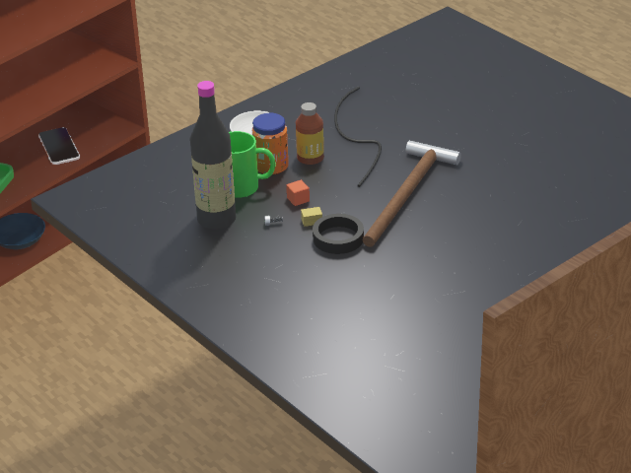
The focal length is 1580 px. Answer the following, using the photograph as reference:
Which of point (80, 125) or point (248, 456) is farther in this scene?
point (80, 125)

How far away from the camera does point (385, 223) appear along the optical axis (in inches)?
118.96

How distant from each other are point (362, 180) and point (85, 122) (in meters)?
1.279

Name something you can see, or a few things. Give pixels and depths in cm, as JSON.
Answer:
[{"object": "bottle", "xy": [212, 164], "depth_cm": 296.7}]

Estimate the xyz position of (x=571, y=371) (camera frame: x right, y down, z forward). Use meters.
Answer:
(0.369, 0.194, 2.282)

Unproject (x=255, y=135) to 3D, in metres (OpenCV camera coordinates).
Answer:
(-0.119, -0.201, 3.151)

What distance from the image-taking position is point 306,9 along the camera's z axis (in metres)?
5.118

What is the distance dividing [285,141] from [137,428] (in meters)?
0.818

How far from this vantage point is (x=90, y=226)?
307.6 centimetres

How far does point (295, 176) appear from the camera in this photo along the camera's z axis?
10.471ft

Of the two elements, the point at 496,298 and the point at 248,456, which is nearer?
the point at 496,298

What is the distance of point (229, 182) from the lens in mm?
3012

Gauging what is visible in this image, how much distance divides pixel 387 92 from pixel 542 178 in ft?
1.488

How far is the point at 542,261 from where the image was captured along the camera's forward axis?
9.665 ft

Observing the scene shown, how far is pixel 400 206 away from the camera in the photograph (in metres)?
3.076

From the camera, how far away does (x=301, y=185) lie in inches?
122.33

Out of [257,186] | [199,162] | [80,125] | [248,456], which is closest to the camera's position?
[199,162]

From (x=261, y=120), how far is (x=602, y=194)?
0.690m
